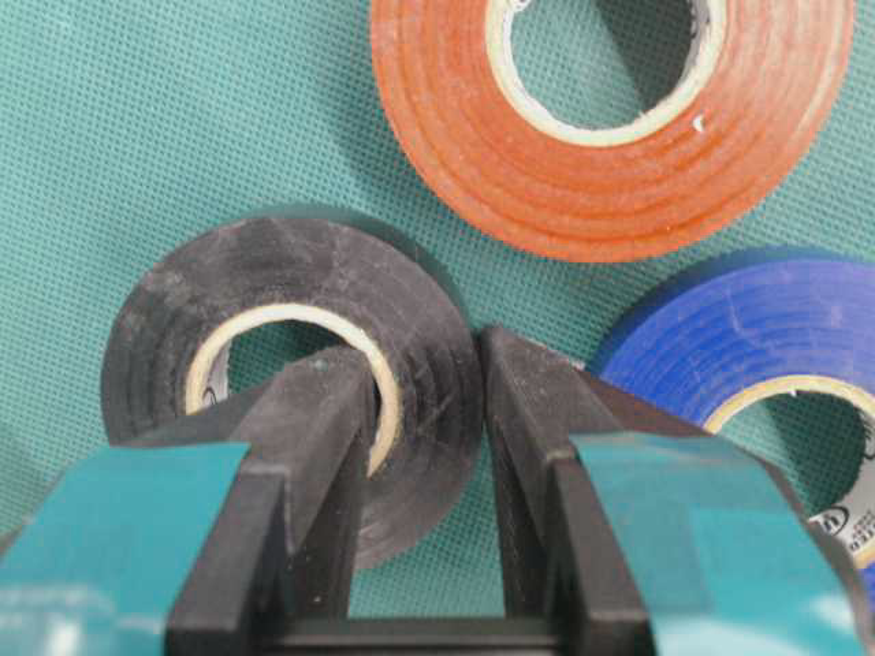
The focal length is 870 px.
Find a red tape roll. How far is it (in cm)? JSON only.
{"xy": [639, 190], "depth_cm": 14.0}
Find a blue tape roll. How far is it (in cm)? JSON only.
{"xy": [758, 324], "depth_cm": 14.3}
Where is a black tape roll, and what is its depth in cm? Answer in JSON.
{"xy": [298, 263], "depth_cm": 13.6}
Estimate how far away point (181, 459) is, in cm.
8.9
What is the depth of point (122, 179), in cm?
17.1
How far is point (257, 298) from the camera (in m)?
0.14
